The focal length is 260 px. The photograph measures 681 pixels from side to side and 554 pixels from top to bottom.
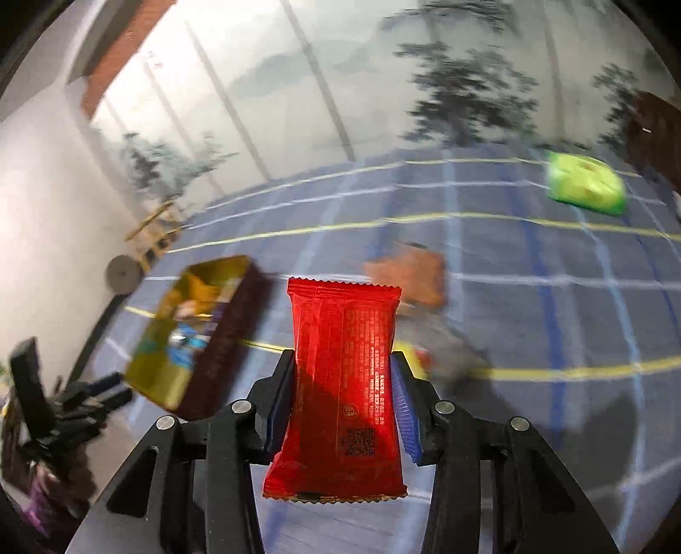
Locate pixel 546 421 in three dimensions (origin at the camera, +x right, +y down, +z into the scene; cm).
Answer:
(16.2, 10.5, 13.9)

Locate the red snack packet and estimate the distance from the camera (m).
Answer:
(345, 384), 0.101 m

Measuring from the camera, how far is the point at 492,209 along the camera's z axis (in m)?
0.318

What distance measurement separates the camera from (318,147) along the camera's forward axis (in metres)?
1.094

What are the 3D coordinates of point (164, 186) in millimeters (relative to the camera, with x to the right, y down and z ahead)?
(-1353, -784, 1560)

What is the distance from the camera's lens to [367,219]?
0.395m

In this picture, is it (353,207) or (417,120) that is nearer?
(353,207)

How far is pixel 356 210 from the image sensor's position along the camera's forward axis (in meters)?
0.426

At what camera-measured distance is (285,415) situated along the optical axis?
84 millimetres

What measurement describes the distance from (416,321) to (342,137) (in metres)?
1.057

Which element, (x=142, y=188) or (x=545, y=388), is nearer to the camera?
(x=545, y=388)

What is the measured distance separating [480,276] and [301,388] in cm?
23.5

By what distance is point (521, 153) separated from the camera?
0.400 m

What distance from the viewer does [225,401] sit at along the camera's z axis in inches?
10.12

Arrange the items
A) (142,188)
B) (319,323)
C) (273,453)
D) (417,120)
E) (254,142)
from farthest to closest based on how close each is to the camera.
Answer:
(142,188) > (254,142) > (417,120) > (319,323) > (273,453)

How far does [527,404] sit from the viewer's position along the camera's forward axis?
0.157 m

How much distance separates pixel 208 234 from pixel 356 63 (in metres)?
0.838

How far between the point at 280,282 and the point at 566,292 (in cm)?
36.0
